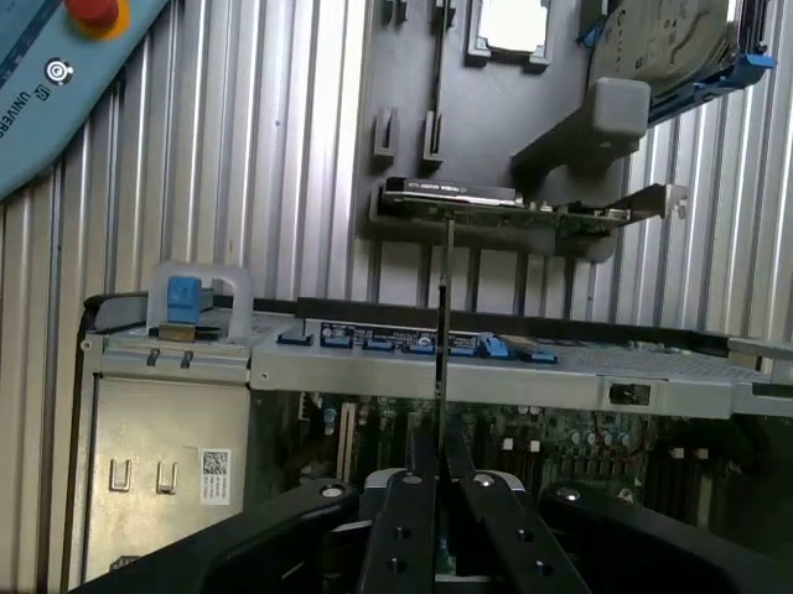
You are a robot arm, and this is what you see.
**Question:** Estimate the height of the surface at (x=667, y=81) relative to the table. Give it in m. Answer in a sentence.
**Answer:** Relative to the table, the height of the surface at (x=667, y=81) is 0.111 meters.

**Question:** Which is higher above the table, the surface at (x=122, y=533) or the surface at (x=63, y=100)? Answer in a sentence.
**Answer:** The one that's higher is the surface at (x=122, y=533).

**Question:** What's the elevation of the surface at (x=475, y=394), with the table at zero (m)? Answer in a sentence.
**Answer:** The surface at (x=475, y=394) is 0.169 meters above the table.

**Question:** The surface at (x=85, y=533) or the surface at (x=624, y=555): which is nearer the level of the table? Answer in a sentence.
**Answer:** Of the surface at (x=85, y=533) and the surface at (x=624, y=555), the surface at (x=85, y=533) is lower.

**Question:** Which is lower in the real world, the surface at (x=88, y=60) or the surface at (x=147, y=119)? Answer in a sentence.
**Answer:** Of the surface at (x=88, y=60) and the surface at (x=147, y=119), the surface at (x=147, y=119) is lower.

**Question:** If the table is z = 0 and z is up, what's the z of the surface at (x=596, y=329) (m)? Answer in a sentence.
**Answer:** Relative to the table, the height of the surface at (x=596, y=329) is 0.019 meters.

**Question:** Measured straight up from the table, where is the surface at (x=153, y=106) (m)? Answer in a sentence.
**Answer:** Relative to the table, the height of the surface at (x=153, y=106) is 0.000 meters.

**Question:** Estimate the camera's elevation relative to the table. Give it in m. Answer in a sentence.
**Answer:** The lens's height over the table is 0.382 meters.

